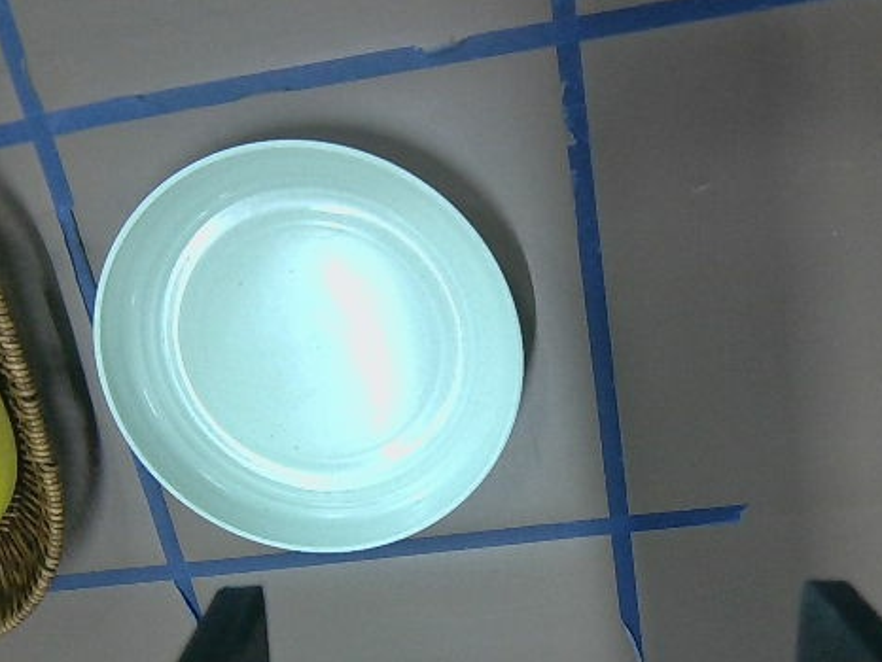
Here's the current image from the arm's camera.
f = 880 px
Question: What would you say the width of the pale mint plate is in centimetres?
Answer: Roughly 19.6 centimeters

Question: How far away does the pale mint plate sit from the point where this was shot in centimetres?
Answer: Roughly 41.9 centimeters

